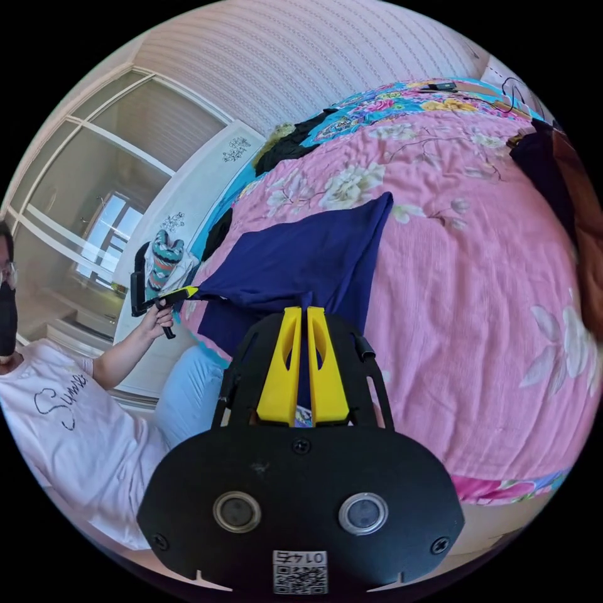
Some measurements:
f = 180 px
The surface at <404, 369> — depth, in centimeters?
16.2
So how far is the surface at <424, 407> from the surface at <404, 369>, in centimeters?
4.7
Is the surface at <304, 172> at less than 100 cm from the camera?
yes
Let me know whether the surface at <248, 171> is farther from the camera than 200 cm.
no
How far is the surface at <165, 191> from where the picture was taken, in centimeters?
96.8
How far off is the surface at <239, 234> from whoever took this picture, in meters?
0.615
